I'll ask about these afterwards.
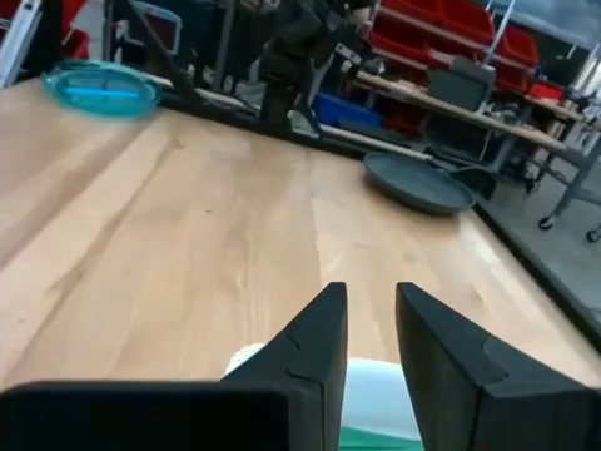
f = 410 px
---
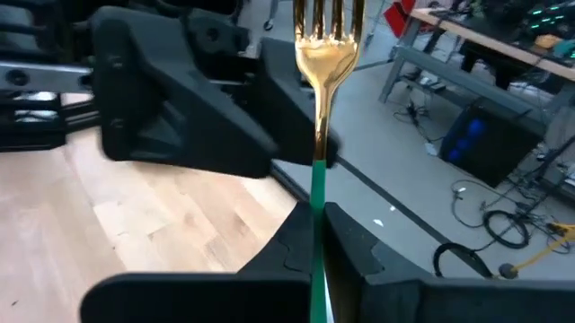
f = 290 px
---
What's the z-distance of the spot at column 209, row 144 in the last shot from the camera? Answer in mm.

104 millimetres

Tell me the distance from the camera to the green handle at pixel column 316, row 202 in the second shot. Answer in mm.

101 millimetres

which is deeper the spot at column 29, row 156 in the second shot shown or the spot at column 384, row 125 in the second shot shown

the spot at column 384, row 125 in the second shot shown

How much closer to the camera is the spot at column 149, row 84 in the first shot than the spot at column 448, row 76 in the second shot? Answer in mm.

1620 millimetres

